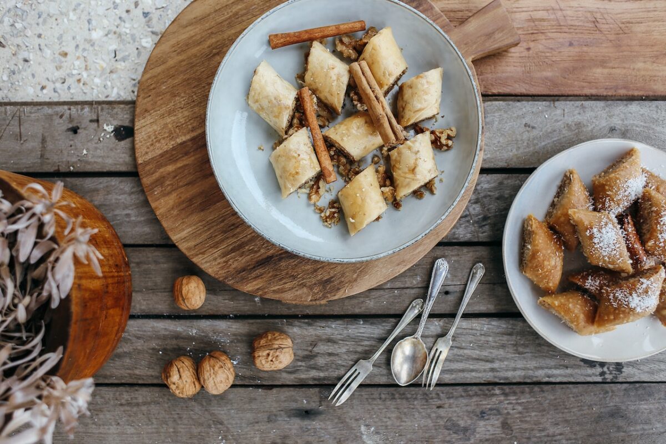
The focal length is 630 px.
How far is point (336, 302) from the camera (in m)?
0.64
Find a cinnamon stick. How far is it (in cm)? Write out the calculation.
Location: (315, 34)
Endpoints: (269, 42), (365, 24)
Span in pixels = sqrt((365 - 269)^2 + (42 - 24)^2) = 98 px
Actual span ≈ 9.2 cm
Distance = focal length * actual span / span in pixels = 630 * 9.2 / 98 = 59.1 cm
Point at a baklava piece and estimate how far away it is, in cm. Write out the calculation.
Location: (566, 203)
Endpoints: (564, 246), (574, 170)
Span in pixels = sqrt((574 - 564)^2 + (246 - 170)^2) = 77 px
Actual span ≈ 7.4 cm
Distance = focal length * actual span / span in pixels = 630 * 7.4 / 77 = 60.5 cm
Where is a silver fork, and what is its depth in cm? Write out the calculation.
Location: (446, 339)
Endpoints: (426, 387), (482, 263)
Span in pixels = sqrt((482 - 426)^2 + (387 - 263)^2) = 136 px
Actual span ≈ 13.7 cm
Distance = focal length * actual span / span in pixels = 630 * 13.7 / 136 = 63.5 cm
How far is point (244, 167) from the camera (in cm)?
60.2
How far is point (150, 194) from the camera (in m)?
0.59
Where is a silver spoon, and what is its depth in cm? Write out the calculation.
Location: (413, 344)
Endpoints: (400, 384), (444, 260)
Span in pixels = sqrt((444 - 400)^2 + (384 - 260)^2) = 132 px
Actual span ≈ 13.3 cm
Distance = focal length * actual span / span in pixels = 630 * 13.3 / 132 = 63.5 cm
